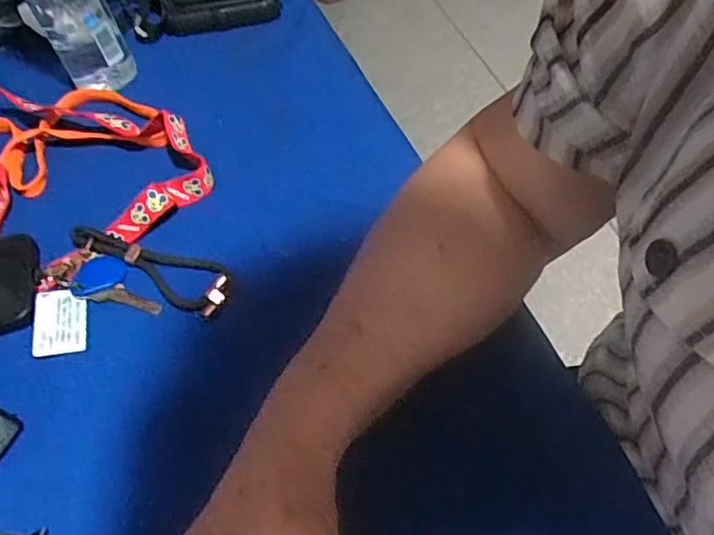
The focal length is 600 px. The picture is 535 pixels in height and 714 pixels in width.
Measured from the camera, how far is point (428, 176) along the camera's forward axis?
34.8 centimetres

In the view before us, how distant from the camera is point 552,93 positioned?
0.271 metres

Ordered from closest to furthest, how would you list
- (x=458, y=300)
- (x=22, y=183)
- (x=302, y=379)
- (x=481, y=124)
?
(x=302, y=379)
(x=458, y=300)
(x=481, y=124)
(x=22, y=183)

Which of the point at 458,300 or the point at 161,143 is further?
the point at 161,143

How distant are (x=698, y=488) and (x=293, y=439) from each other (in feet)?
0.502

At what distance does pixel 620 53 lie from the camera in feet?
0.795

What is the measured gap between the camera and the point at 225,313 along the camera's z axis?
15.57 inches

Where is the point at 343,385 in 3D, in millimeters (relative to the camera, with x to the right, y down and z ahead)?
(-6, 55, 275)

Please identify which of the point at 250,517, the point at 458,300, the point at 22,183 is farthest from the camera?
the point at 22,183

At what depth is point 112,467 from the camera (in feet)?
1.139

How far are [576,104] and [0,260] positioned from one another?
15.37 inches

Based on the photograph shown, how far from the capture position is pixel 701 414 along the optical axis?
7.15 inches

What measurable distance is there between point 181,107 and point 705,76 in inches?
17.42

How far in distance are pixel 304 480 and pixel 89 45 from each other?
1.482 ft

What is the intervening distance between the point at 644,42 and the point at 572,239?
0.166m

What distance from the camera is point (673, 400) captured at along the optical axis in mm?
191

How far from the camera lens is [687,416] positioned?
186mm

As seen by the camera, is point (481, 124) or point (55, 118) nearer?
point (481, 124)

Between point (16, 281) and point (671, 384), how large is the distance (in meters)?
0.406

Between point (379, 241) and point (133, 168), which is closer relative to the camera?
point (379, 241)

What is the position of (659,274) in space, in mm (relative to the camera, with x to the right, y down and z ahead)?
(102, 3, 196)

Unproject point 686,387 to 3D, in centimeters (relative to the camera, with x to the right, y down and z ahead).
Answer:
(10.7, 3.9, 18.7)

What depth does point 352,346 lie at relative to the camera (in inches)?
11.21
